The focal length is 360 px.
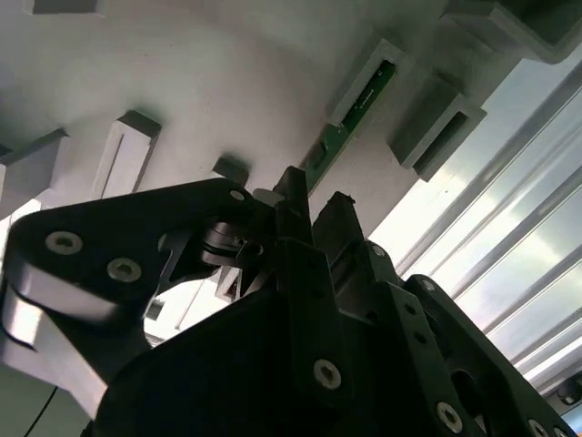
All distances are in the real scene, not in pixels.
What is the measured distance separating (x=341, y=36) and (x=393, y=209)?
9.2cm

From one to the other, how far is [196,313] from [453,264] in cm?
16.8

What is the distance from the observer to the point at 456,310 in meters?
0.113

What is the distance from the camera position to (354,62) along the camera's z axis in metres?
0.151

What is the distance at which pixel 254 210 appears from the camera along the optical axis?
0.115 m

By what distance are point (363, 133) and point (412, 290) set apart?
0.079 meters

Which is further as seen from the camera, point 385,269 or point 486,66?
point 486,66

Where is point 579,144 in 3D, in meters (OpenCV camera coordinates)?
(0.140, -0.034, 0.172)

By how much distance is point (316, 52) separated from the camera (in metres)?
0.150

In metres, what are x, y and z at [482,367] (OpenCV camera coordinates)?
(0.051, 0.040, 0.095)

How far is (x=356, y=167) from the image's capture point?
0.575ft

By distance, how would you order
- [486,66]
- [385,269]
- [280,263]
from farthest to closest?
[486,66] > [385,269] > [280,263]

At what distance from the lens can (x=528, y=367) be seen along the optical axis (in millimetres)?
257

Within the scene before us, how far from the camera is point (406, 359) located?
0.076m

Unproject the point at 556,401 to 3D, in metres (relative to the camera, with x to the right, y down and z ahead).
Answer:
(0.191, 0.132, 0.254)

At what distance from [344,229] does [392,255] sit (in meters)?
0.087

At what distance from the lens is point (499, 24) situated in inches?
4.32

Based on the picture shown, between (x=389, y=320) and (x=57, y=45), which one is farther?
(x=57, y=45)

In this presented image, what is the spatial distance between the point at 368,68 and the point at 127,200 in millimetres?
96

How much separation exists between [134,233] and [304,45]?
108mm

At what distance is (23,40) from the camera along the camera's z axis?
152 millimetres

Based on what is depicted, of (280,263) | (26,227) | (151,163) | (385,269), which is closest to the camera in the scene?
(26,227)
